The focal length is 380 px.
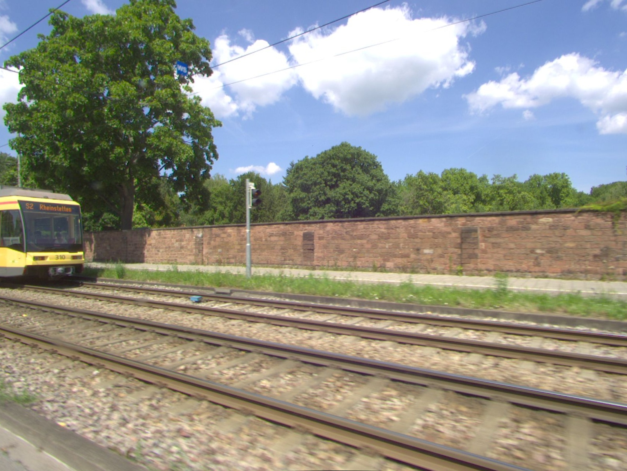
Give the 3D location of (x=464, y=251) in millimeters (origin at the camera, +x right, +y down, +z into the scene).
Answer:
(5281, 537, 13158)

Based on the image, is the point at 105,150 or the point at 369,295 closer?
the point at 369,295

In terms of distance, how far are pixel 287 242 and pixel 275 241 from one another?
76 cm

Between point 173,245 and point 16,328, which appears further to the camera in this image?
point 173,245

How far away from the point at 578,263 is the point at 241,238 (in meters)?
14.4

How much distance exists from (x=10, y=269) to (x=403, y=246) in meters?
13.9

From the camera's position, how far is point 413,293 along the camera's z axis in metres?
8.88

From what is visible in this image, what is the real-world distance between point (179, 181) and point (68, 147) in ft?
22.5

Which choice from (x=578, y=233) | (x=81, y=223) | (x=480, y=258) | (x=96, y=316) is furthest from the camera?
(x=81, y=223)

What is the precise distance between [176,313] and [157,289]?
396cm

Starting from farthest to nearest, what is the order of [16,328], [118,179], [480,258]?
[118,179] → [480,258] → [16,328]

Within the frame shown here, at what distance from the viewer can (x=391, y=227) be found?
48.8 feet

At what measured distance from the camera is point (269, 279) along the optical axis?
11.7m

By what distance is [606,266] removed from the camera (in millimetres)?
10875

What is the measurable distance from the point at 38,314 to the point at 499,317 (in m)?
9.87

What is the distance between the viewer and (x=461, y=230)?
1326 cm

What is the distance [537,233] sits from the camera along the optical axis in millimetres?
11935

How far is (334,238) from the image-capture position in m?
16.3

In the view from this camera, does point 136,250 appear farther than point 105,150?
Yes

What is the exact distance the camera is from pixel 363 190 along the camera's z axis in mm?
61764

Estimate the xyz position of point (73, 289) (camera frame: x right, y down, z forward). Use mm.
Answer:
(-8330, 1811, 13897)

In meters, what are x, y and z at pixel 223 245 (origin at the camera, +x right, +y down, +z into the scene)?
(-4.64, 0.52, 20.35)

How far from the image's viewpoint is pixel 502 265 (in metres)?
12.5
